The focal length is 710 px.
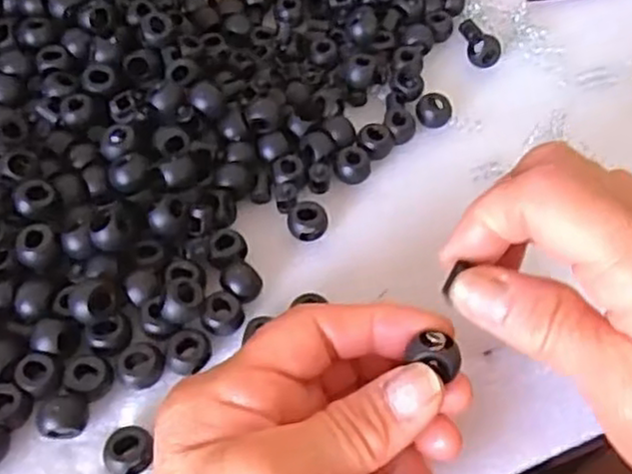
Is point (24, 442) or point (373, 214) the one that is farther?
point (373, 214)

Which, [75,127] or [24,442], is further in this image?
[75,127]

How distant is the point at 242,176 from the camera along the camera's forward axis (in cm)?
32.7

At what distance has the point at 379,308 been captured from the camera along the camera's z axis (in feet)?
0.785

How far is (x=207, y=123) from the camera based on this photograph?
13.05 inches

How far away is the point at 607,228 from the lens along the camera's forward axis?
0.635ft

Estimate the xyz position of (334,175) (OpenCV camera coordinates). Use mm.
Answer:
(9, -29, 335)

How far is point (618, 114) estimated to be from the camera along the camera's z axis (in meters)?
0.358

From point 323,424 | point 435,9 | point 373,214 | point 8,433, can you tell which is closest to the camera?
point 323,424

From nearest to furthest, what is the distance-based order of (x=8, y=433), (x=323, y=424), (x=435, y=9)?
(x=323, y=424) < (x=8, y=433) < (x=435, y=9)

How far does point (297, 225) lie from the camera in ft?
1.032

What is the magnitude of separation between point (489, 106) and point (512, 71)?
0.030 metres

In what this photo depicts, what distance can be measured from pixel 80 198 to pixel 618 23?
0.307 m

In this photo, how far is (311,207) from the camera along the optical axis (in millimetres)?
316

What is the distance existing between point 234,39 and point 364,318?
0.200m

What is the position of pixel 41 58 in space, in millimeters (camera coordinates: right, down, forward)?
(-133, -87, 351)

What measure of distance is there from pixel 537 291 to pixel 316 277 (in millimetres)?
114

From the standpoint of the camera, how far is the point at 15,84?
34.6 centimetres

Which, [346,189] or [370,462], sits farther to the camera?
[346,189]

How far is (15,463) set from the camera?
0.887ft

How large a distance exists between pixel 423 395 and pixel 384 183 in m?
0.136

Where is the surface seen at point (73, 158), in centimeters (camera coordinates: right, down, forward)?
(-10.9, -3.6, 32.7)

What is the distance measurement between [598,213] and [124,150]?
211 millimetres
